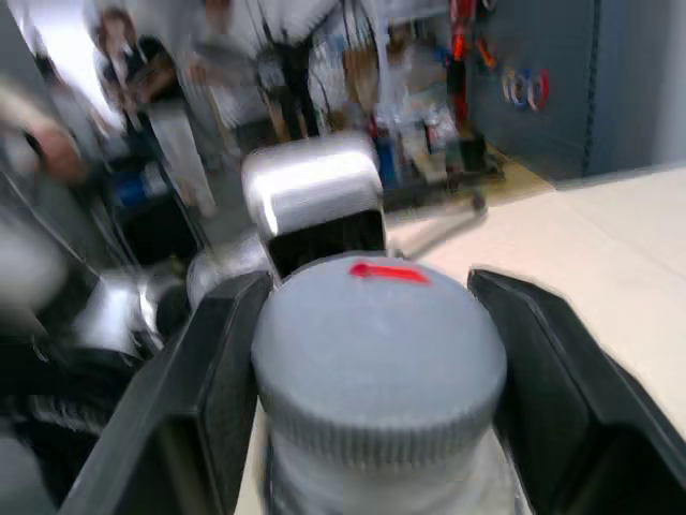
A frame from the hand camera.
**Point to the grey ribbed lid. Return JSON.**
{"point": [378, 359]}

